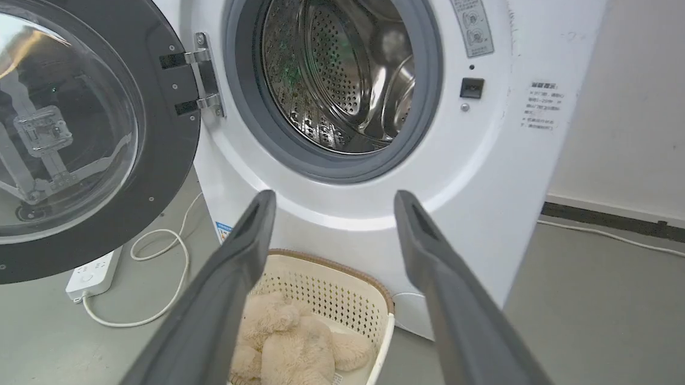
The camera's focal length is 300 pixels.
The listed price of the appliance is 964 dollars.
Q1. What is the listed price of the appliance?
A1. 964 dollars

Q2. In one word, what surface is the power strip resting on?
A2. Floor

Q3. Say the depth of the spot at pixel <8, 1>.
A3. 0.279m

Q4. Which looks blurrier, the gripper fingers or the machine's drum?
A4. The gripper fingers

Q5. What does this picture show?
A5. A gripper's two dark fingers point toward an open white front-loading washing machine, with a basket holding a fluffy beige item on the floor in front of it.

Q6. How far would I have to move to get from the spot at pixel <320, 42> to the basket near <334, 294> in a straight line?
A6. 0.572m

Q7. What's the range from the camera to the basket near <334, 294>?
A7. 0.578m

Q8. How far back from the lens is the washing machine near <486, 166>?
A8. 0.349m

